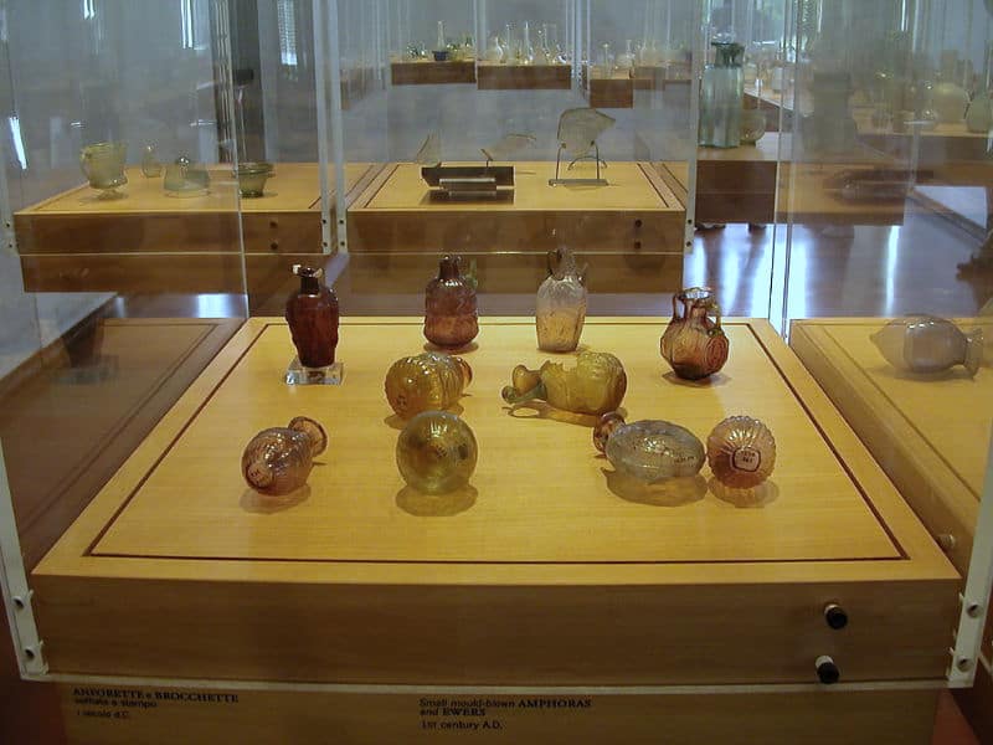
the brown glass bottle seen at (313, 319) breadth (m): 0.05
which nearer the brown glass bottle seen at (313, 319) or the pale green glass vessel seen at (436, 452): pale green glass vessel
true width of the pale green glass vessel seen at (436, 452) (m): 0.07
width of the glass vase seen at (561, 304) (m): 0.05
the brown glass bottle seen at (313, 319) longest visible dimension (m): 0.10
